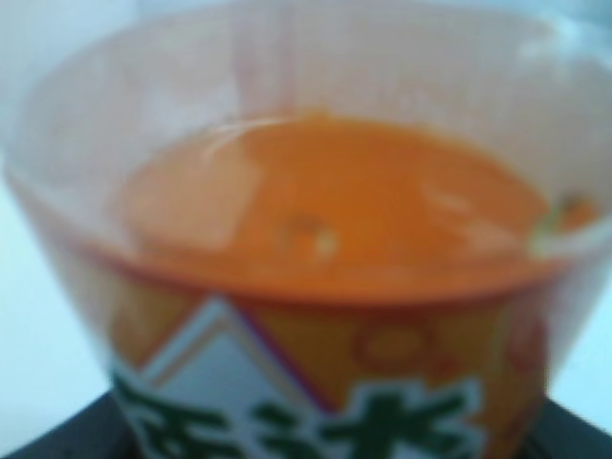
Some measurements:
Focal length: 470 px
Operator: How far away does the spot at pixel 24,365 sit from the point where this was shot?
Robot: approximately 19.8 cm
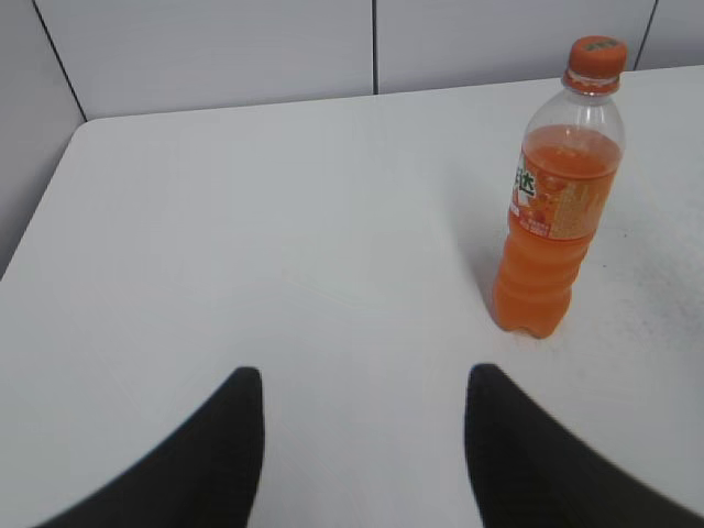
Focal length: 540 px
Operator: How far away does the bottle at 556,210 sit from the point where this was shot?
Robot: approximately 34.8 cm
